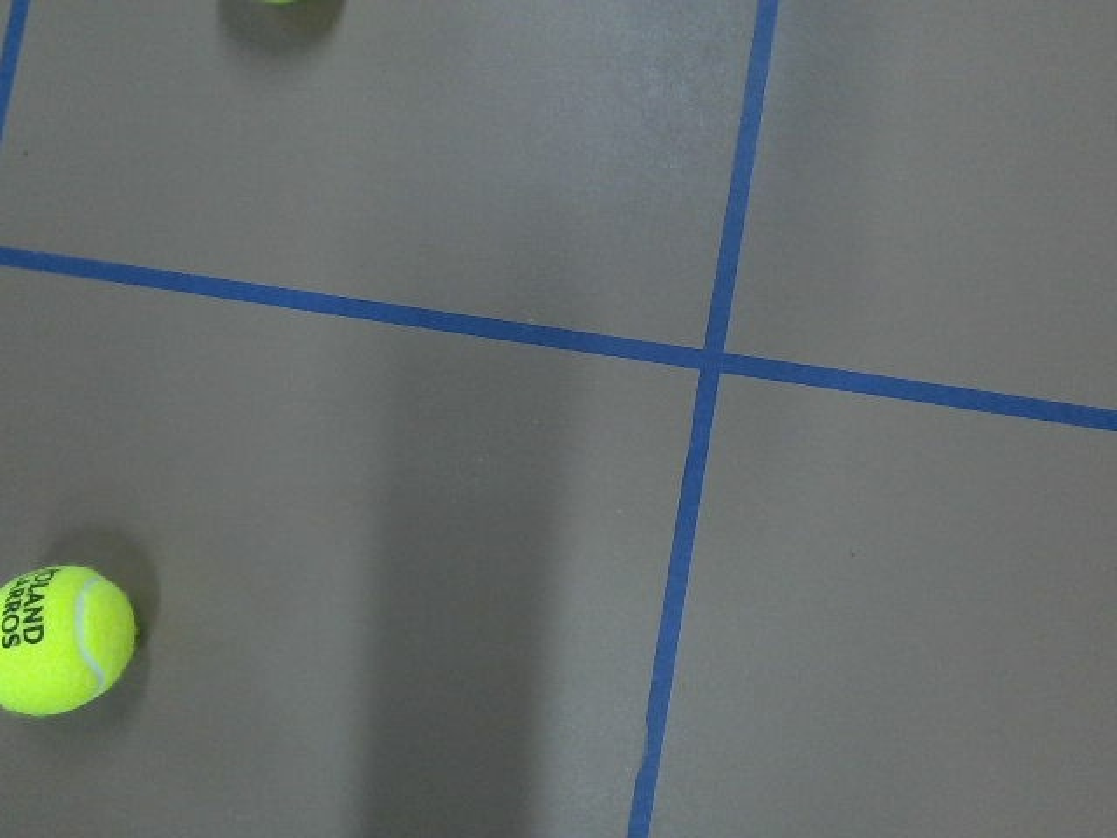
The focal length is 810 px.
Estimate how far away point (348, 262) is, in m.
0.421
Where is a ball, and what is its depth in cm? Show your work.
Pixel: (67, 620)
Edges: (68, 566), (68, 711)
Size in the image = 711 - 566 = 145 px
Real size ≈ 6.6 cm
Distance from the camera = focal length * real size / size in the image = 810 * 6.6 / 145 = 36.9 cm
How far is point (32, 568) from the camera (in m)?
0.425
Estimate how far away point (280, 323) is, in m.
0.422
